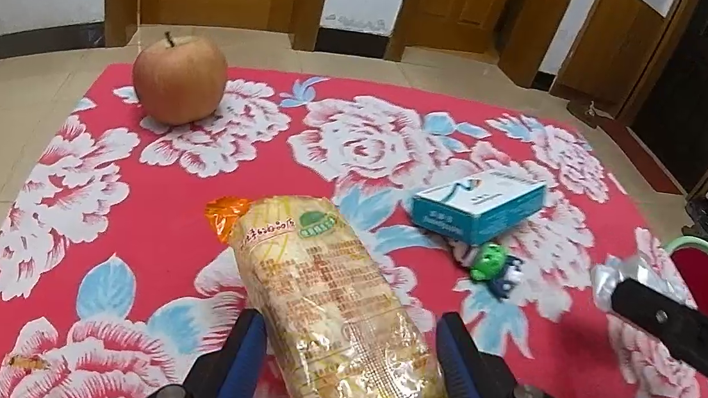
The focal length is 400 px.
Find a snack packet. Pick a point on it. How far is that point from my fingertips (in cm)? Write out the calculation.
Where the fingertips would meet: at (354, 320), depth ≈ 13.1 cm
Snack packet: at (361, 373), depth ≈ 10.1 cm
Ahead = object depth − fingertip depth = 10.1 − 13.1 = -3.0 cm
Right of the fingertips ≈ 0.2 cm
Down from the fingertips ≈ 0.7 cm
Straight-line distance = √(ahead² + right² + down²) = √((-3.0)² + 0.2² + 0.7²) = 3.1 cm
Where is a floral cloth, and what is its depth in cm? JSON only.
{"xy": [105, 284], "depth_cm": 16.6}
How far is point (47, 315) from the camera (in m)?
0.143
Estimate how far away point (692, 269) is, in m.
0.390
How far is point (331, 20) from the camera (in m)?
1.645
